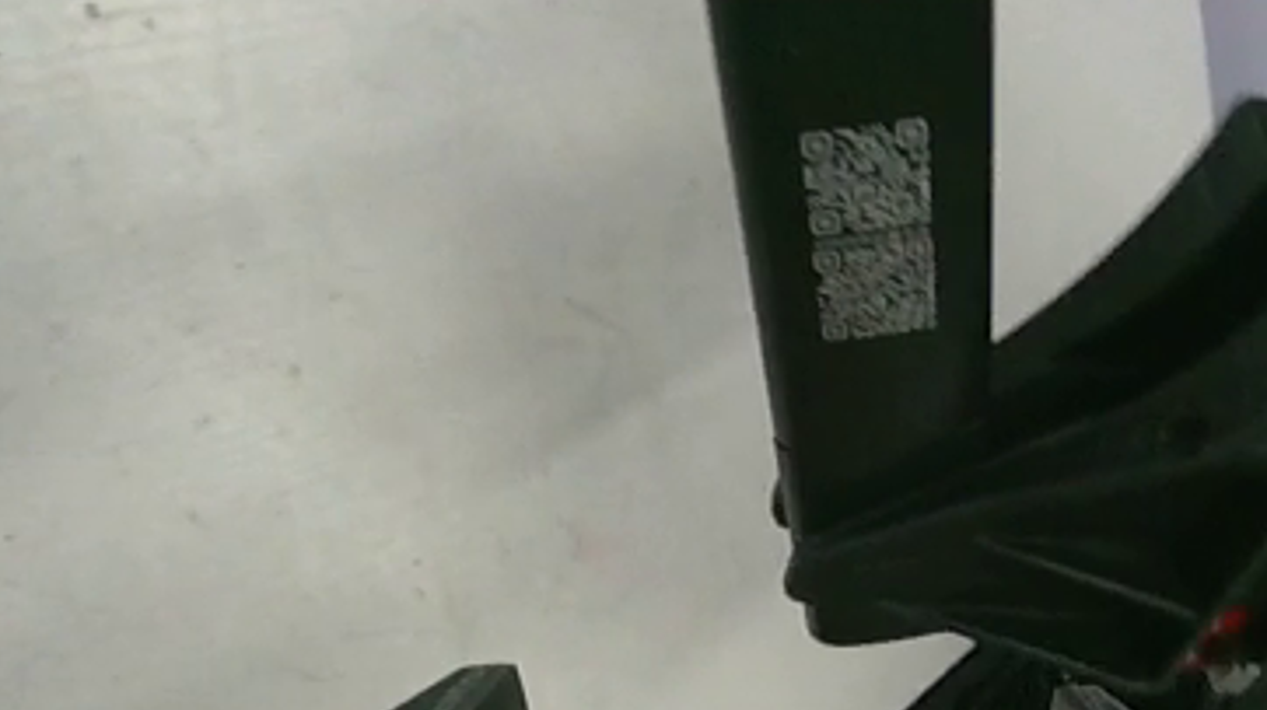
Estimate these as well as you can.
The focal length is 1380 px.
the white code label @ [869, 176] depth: 0.19 m
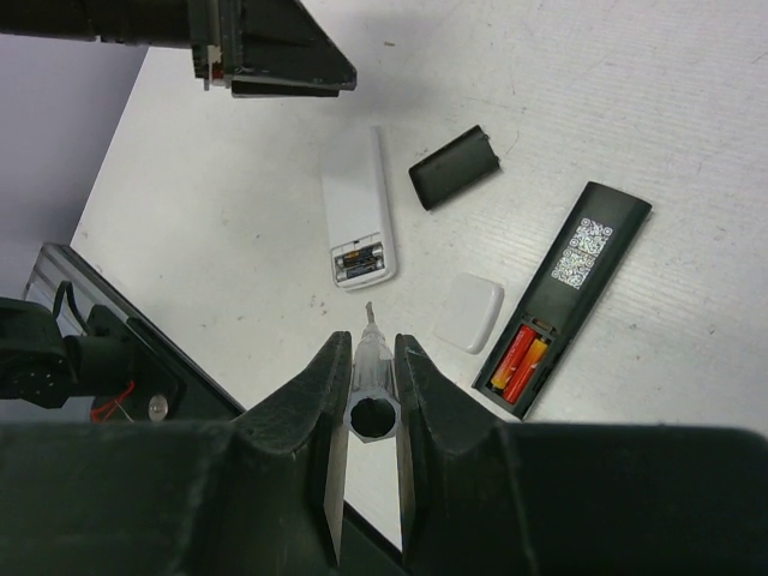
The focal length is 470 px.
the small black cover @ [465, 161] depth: 0.34 m
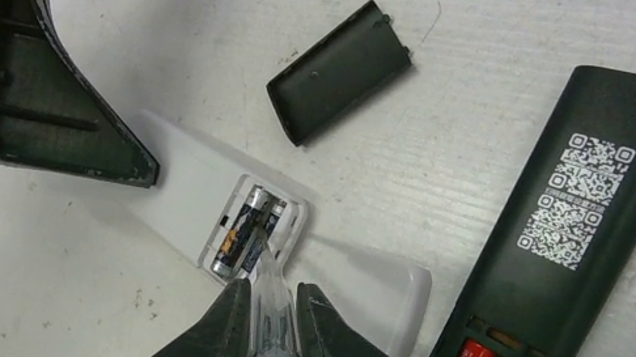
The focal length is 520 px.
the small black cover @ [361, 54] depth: 0.23 m
